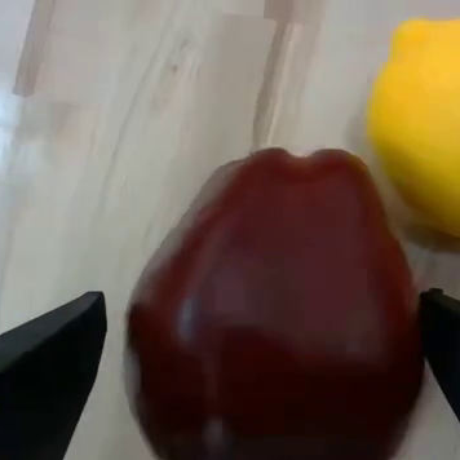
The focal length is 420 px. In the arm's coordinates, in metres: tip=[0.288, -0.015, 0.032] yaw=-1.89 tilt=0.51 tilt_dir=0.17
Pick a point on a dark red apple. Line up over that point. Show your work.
Dark red apple: at (275, 304)
Spot straight below the gripper: (264, 309)
Offset right in the picture ~ 0.005 m
Offset up in the picture ~ 0.003 m
Picture right, in the arm's axes = (cos(yaw), sin(yaw)) = (cos(-1.89), sin(-1.89)) = (-0.314, -0.949)
Picture up, in the arm's axes = (-sin(yaw), cos(yaw)) = (0.949, -0.314)
Move = offset right * picture right + offset up * picture up = 0.005 * (-0.314, -0.949) + 0.003 * (0.949, -0.314) = (0.001, -0.006) m
Goal = tip + move = (0.288, -0.015) + (0.001, -0.006) = (0.289, -0.021) m
Distance to move = sqrt(0.001**2 + (-0.006)**2) = 0.006 m
Lined up already (within 0.02 m)? 0.006 < 0.02, so yes
